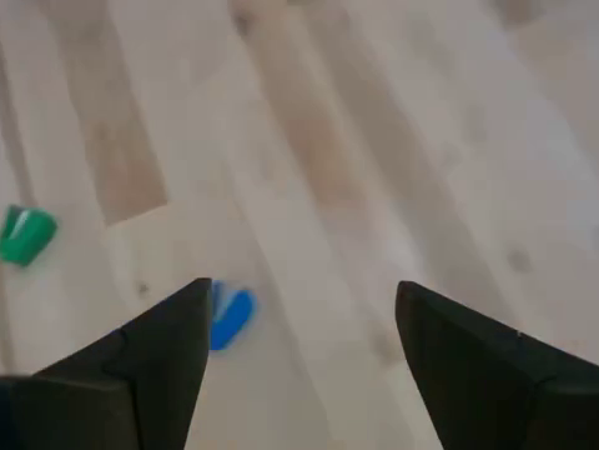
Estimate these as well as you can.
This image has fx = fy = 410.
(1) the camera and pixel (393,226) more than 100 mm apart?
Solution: yes
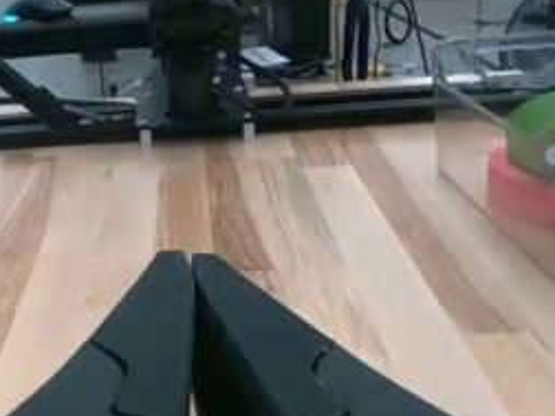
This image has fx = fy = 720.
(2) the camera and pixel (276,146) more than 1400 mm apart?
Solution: no
